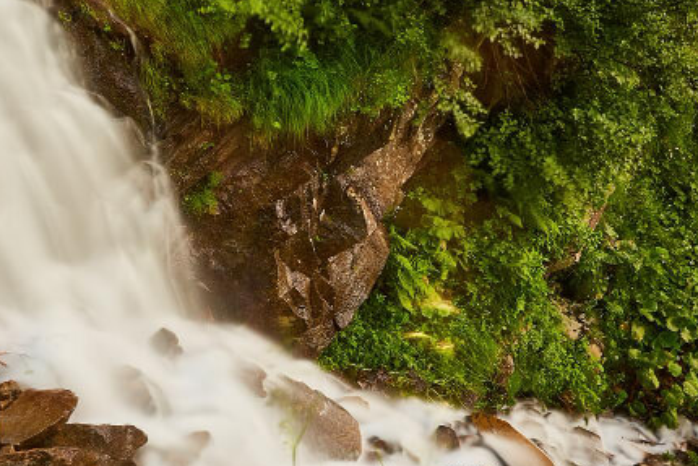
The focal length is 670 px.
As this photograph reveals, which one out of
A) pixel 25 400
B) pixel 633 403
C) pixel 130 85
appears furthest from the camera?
pixel 633 403

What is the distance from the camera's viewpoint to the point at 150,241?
19.3ft

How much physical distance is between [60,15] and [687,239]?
29.2 ft

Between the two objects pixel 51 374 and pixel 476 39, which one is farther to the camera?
pixel 476 39

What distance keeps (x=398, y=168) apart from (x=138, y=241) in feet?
9.83

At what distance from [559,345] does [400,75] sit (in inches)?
153

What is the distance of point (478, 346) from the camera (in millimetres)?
7615

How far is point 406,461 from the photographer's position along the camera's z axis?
239 inches

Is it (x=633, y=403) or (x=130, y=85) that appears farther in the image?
(x=633, y=403)

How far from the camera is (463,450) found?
655cm

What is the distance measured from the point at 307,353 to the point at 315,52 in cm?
300

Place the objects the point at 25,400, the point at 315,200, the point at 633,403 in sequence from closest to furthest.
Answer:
the point at 25,400
the point at 315,200
the point at 633,403

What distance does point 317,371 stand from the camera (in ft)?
22.1

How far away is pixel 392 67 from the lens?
668 cm

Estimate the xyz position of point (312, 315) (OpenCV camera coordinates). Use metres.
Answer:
(-0.41, 0.84, 6.82)

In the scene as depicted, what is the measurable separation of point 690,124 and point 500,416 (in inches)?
182

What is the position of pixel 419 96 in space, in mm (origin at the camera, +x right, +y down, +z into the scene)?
(703, -1446, 7132)

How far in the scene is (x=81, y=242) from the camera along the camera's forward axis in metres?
5.46

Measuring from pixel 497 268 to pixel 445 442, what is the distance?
242 cm

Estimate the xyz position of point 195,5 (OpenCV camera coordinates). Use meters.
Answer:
(-1.41, -2.05, 5.88)

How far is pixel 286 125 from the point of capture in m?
6.32

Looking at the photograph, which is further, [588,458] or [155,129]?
[588,458]

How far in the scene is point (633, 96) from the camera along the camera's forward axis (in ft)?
25.1
